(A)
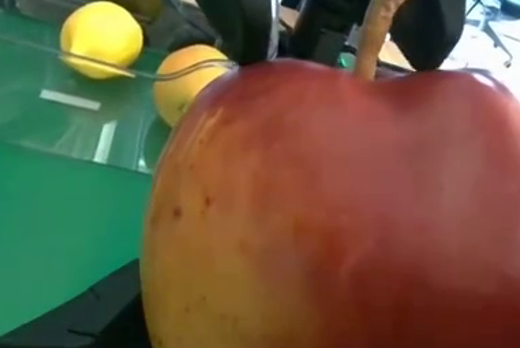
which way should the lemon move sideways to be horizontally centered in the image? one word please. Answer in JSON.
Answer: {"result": "right"}
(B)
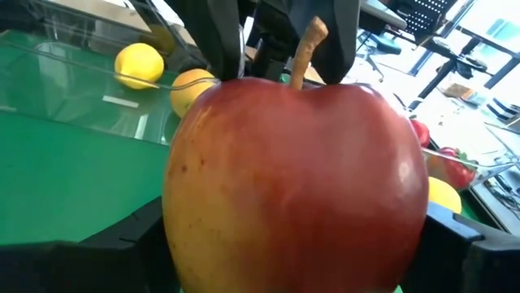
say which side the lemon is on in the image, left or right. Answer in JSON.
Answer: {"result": "left"}
